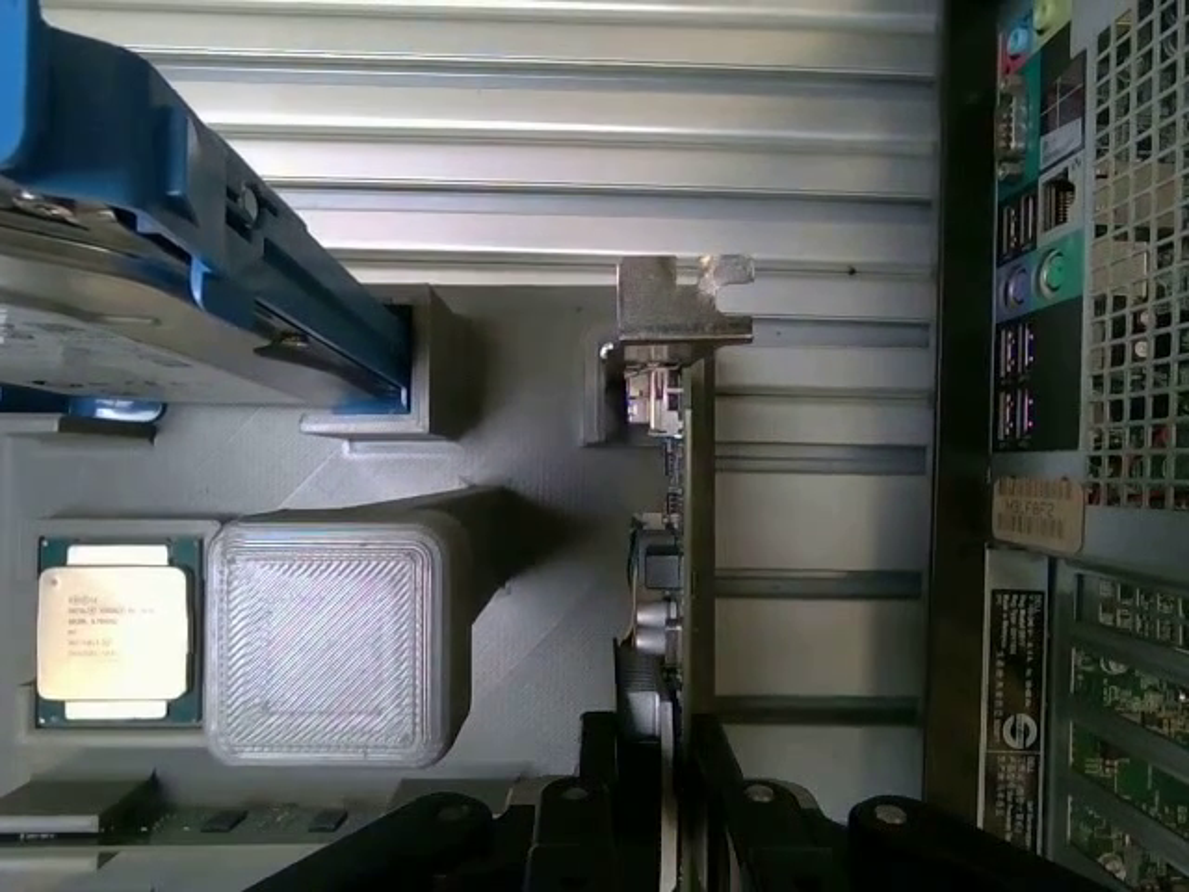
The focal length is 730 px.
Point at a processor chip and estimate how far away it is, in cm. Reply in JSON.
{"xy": [114, 623], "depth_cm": 20.5}
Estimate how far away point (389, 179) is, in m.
0.23
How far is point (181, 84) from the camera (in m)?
0.23
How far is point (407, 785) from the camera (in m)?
0.22
